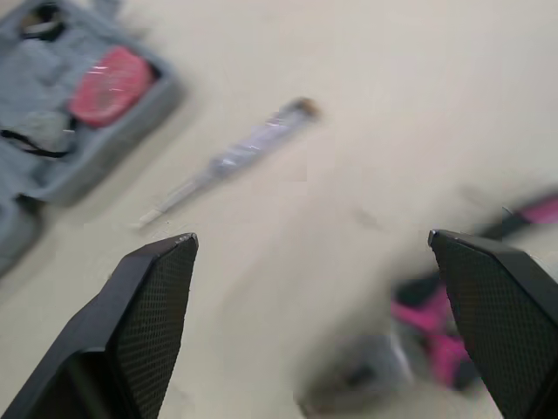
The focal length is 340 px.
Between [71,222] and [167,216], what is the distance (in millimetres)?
66

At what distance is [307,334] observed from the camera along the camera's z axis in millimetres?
152

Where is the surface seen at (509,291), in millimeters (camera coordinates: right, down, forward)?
(45, 16, 68)

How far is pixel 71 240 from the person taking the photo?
20.5 cm

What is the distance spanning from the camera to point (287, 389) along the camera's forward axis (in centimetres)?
14.4

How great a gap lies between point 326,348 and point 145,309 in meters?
0.10

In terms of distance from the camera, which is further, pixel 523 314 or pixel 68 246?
pixel 68 246

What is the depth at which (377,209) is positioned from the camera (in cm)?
16.9

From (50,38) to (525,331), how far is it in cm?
36.8

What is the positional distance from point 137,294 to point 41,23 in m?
0.33

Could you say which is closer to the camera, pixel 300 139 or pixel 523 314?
pixel 523 314

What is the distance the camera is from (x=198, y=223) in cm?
19.0

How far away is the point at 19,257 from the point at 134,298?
19.7 centimetres

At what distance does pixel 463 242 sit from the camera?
86 mm

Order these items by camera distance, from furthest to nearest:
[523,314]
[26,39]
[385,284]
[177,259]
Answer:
[26,39] > [385,284] > [177,259] > [523,314]

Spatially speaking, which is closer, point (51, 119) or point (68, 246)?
point (68, 246)

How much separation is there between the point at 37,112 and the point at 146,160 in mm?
111

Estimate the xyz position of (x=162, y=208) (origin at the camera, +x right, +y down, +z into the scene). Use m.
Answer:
(-0.070, 0.000, 0.201)

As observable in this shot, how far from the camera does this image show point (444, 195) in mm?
164

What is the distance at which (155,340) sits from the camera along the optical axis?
0.227 ft

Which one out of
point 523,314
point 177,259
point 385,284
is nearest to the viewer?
point 523,314

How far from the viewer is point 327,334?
150 millimetres

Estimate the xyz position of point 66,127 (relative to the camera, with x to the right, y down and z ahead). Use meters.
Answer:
(-0.152, -0.057, 0.241)
